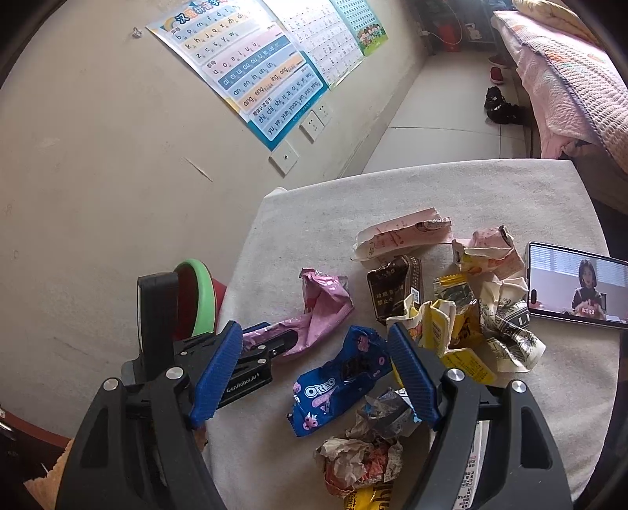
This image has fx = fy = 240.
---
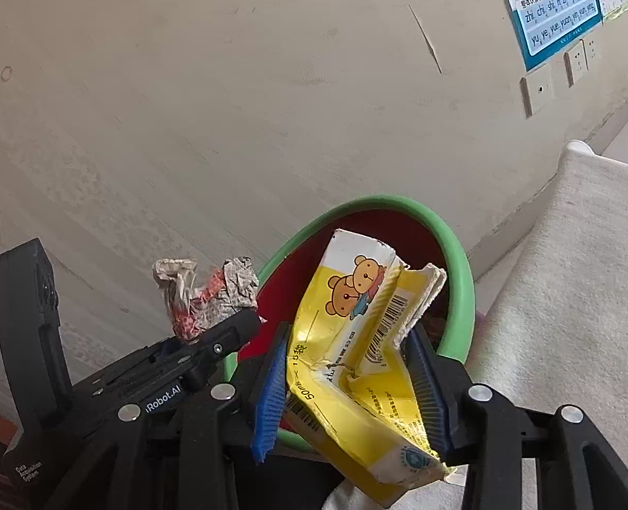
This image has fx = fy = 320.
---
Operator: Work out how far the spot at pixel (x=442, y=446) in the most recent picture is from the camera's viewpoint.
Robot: It's about 6.2cm away.
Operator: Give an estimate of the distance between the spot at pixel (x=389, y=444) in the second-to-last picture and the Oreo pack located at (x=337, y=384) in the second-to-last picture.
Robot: Around 8.3cm.
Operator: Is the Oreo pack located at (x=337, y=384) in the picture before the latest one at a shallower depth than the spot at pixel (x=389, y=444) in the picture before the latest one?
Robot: Nope.
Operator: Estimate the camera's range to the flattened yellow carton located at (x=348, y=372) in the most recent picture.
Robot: About 12.3cm.
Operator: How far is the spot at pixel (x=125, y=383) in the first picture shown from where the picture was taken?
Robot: The spot at pixel (x=125, y=383) in the first picture shown sits about 11.5cm away.
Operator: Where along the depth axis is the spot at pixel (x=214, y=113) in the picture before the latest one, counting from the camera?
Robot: That's 51.8cm.
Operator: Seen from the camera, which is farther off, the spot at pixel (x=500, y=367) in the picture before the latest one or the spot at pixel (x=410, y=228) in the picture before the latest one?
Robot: I think the spot at pixel (x=410, y=228) in the picture before the latest one.
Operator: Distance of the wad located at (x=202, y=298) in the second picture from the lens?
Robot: Depth: 18.9cm.
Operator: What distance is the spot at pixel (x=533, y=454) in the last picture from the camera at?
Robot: Depth: 5.5cm.
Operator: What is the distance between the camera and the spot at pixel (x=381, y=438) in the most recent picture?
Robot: Roughly 9.1cm.
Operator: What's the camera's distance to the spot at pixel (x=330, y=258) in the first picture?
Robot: The camera is 30.5cm from the spot at pixel (x=330, y=258) in the first picture.
